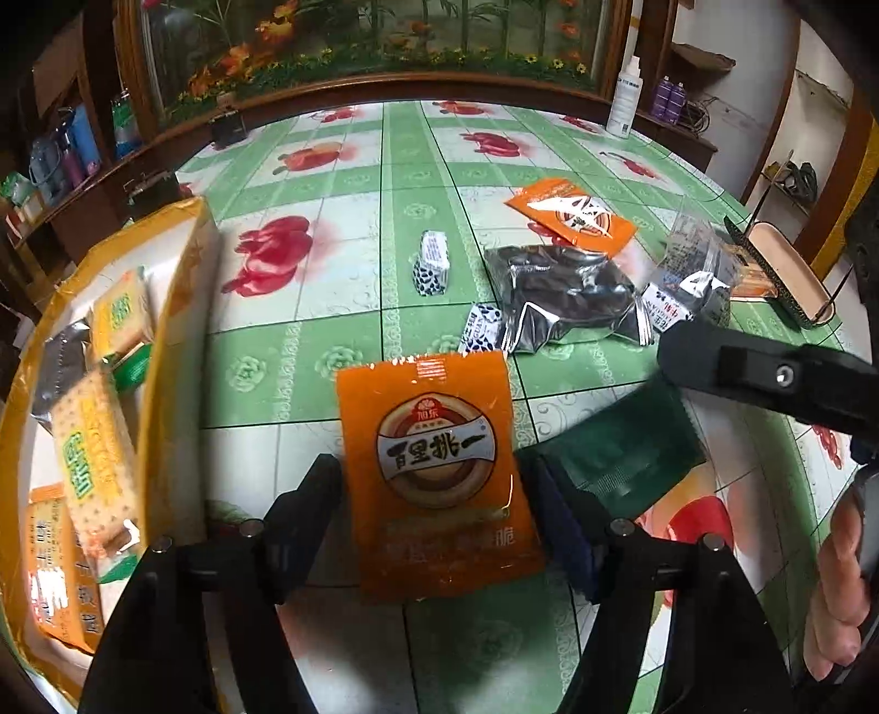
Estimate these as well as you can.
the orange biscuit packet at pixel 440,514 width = 5.4 centimetres
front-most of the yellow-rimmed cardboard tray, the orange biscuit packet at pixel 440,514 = The orange biscuit packet
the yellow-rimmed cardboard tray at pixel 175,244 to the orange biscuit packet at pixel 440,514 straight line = 26.1 centimetres
